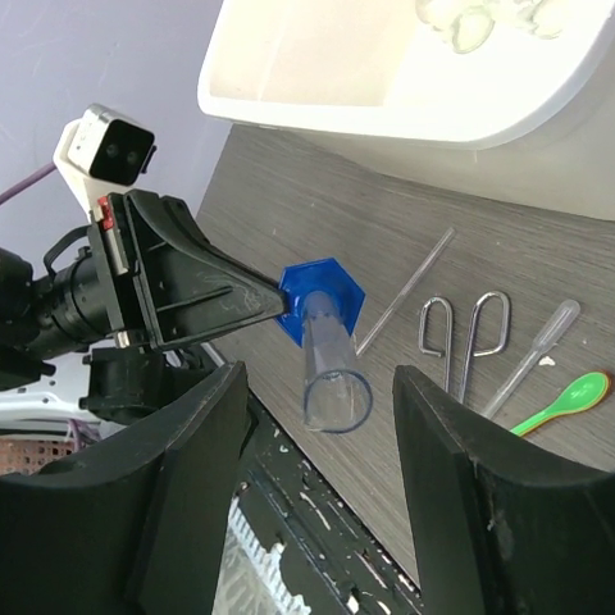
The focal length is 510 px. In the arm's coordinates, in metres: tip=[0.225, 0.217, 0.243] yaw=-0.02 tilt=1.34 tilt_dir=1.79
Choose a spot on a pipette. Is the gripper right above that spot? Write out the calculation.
Pipette: pixel (568, 310)
Going straight down, the gripper lands at: (599, 438)
Gap right in the picture ≈ -0.002 m
Gap up in the picture ≈ 0.081 m
Picture right, in the arm's axes = (cos(yaw), sin(yaw)) = (cos(-0.02), sin(-0.02)) = (1.000, -0.020)
Picture up, in the arm's axes = (-sin(yaw), cos(yaw)) = (0.020, 1.000)
Move = gap right · picture right + gap up · picture up = -0.002 · (1.000, -0.020) + 0.081 · (0.020, 1.000) = (0.000, 0.081) m
Target = tip + move = (0.225, 0.217) + (0.000, 0.081) = (0.225, 0.298) m
Distance to move = √(0.000² + 0.081²) = 0.081 m
Lined up (within 0.02 m)? 0.081 ≥ 0.02, so no
